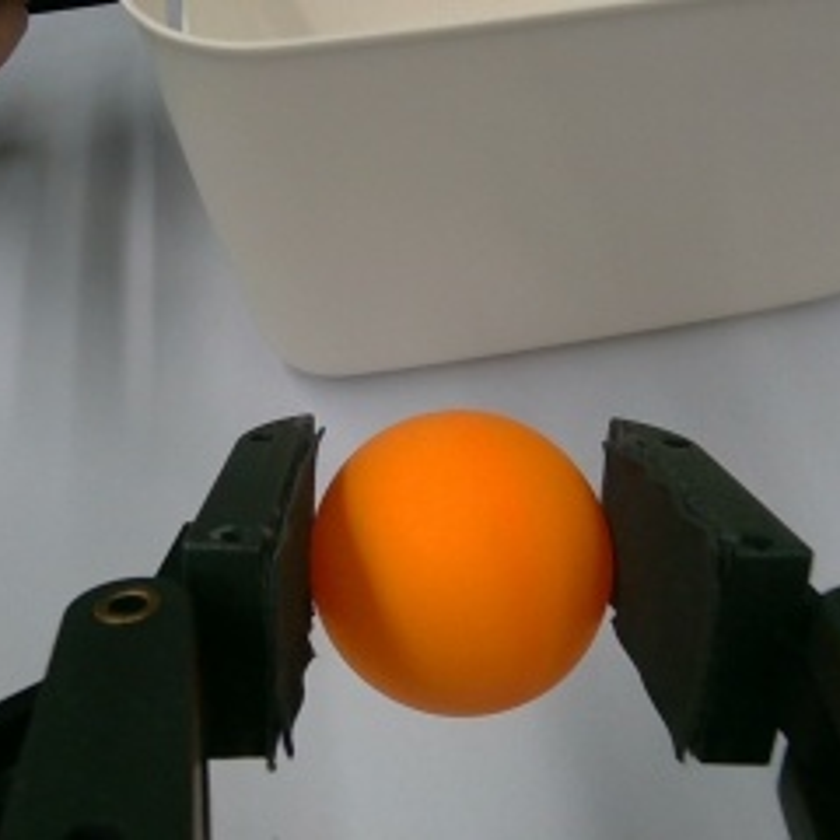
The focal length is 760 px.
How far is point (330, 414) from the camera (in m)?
0.284
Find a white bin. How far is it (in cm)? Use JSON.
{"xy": [505, 176], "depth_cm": 19.9}
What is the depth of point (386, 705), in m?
0.232
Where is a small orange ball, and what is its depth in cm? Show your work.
Location: (460, 530)
Opposite edges: (462, 411), (462, 715)
Apparent size = 715 - 411 = 304 px
Real size: about 3.2 cm
Depth = focal length * real size / apparent size = 760 * 3.2 / 304 = 8.0 cm
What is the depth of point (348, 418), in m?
0.284
